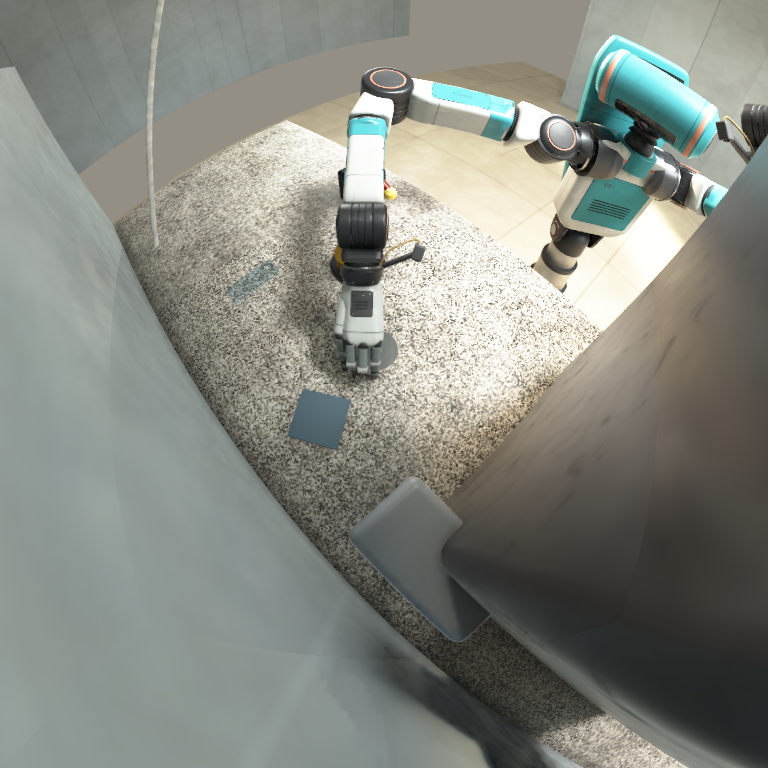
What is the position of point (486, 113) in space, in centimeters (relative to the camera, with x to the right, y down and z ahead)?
(18.9, -49.9, 49.0)

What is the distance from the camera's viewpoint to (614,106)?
0.411 metres

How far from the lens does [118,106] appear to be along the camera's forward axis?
234.6 centimetres

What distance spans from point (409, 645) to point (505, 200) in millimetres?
2465

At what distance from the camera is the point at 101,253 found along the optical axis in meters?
0.466

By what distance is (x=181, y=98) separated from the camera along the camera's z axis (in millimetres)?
2883

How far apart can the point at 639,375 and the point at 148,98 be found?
0.846 metres

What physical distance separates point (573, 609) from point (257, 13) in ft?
18.577

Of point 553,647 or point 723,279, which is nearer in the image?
point 553,647

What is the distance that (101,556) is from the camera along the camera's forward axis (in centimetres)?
10.8

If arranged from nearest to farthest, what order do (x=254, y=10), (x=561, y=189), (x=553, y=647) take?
(x=553, y=647) < (x=561, y=189) < (x=254, y=10)

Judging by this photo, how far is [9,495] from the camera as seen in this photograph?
0.074 meters

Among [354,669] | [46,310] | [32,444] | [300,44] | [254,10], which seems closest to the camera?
[32,444]

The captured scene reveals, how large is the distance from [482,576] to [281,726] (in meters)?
0.129

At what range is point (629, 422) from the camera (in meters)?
0.127

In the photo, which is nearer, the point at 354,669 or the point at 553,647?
the point at 553,647

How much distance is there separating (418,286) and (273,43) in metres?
5.301

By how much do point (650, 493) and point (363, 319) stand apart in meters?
0.476

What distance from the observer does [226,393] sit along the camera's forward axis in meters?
0.602

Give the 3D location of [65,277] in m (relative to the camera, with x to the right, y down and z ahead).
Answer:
(-0.340, -0.114, 0.251)

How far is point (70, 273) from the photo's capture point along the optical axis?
271mm

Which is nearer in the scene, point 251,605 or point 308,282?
point 251,605

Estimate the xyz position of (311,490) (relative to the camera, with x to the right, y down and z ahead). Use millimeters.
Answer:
(-118, 173, 542)
